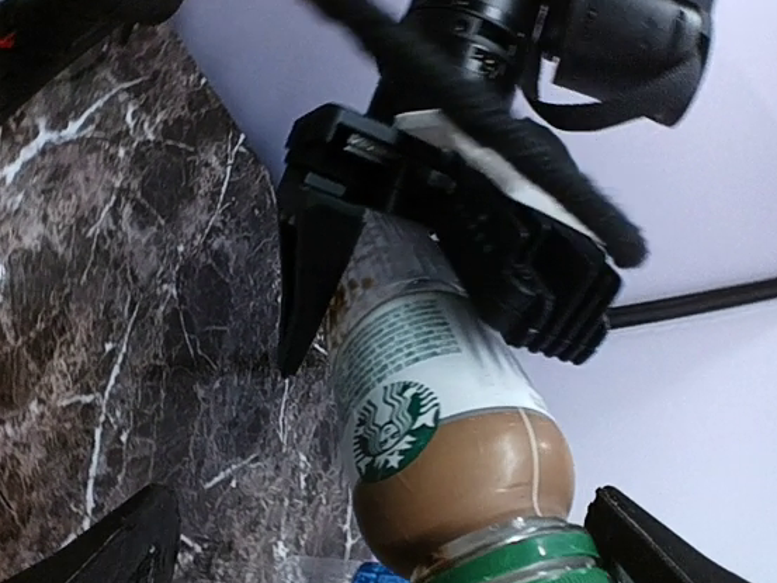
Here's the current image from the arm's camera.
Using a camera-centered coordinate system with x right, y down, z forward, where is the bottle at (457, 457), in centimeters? (1.4, 3.3, 8.3)
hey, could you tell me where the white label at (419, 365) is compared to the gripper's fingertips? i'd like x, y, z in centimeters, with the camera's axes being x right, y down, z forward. (0.8, -3.3, 1.0)
